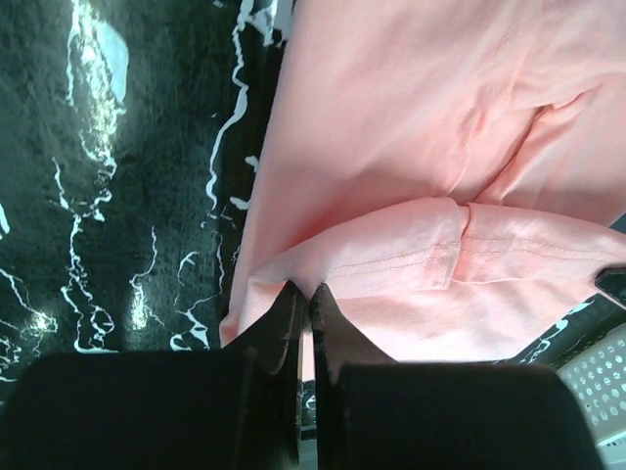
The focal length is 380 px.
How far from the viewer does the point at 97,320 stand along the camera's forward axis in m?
0.217

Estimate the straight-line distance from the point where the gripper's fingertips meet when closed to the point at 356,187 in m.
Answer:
0.054

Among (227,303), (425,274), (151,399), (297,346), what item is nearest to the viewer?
(151,399)

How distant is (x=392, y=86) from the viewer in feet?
0.463

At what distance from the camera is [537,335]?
0.878 ft

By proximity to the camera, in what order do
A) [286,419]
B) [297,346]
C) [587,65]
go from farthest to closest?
[587,65] → [297,346] → [286,419]

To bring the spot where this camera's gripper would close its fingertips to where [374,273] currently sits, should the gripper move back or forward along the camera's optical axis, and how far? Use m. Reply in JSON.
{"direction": "forward", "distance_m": 0.025}

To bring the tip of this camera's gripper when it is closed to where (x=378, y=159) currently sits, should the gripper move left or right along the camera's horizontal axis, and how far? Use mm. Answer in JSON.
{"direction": "right", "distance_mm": 30}

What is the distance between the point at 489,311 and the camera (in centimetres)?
23.8

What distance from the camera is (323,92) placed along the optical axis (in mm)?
141

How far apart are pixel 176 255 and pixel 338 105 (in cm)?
11.1

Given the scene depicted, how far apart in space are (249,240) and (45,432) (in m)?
0.153

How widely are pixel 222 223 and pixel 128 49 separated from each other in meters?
0.084

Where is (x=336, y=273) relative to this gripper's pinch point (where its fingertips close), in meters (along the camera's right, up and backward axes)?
(0.011, 0.004, -0.014)

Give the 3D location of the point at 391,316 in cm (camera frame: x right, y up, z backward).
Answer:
(4.4, -4.4, -21.5)

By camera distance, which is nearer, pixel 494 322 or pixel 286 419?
pixel 286 419

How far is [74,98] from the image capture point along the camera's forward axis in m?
0.132

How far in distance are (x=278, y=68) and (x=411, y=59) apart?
48 mm

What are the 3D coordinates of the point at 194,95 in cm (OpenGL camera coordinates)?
(-4.4, 5.3, -14.0)

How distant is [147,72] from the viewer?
13.1 centimetres

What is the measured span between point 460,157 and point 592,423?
0.369m

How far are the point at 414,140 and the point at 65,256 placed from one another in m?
0.170

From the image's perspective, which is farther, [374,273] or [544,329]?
[544,329]

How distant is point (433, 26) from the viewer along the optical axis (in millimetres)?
126

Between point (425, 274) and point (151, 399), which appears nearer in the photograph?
point (151, 399)

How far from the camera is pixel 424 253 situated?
0.581ft

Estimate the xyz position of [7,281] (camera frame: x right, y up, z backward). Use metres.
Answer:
(-0.150, -0.021, -0.183)
